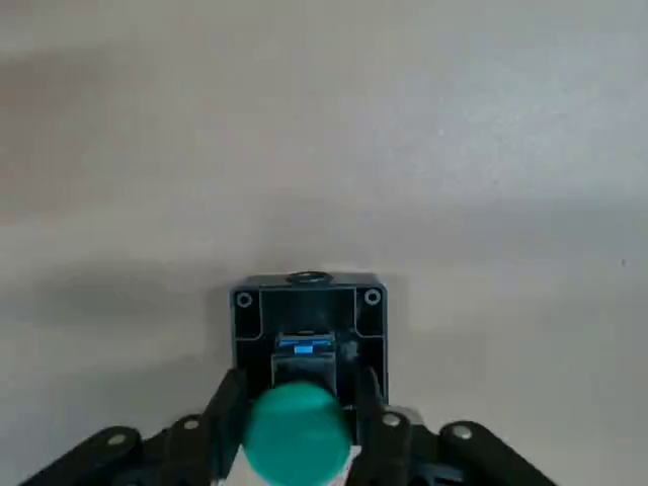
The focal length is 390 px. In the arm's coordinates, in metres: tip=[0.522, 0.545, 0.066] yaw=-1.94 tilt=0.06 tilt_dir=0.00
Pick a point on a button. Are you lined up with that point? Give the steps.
Button: pixel (297, 434)
Going straight down, the gripper lands at: (303, 382)
Error right in the picture ≈ 0.000 m
Error up in the picture ≈ -0.009 m
Picture right, in the arm's axes = (cos(yaw), sin(yaw)) = (cos(-1.94), sin(-1.94)) = (-0.361, -0.933)
Picture up, in the arm's axes = (-sin(yaw), cos(yaw)) = (0.933, -0.361)
Move = error right × picture right + error up × picture up = 0.000 × (-0.361, -0.933) + (-0.009) × (0.933, -0.361) = (-0.008, 0.003) m
Goal = tip + move = (0.522, 0.545) + (-0.008, 0.003) = (0.514, 0.548) m
Length of the move = √((-0.008)² + 0.003²) = 0.009 m
Lined up (within 0.02 m)? 0.009 < 0.02, so yes
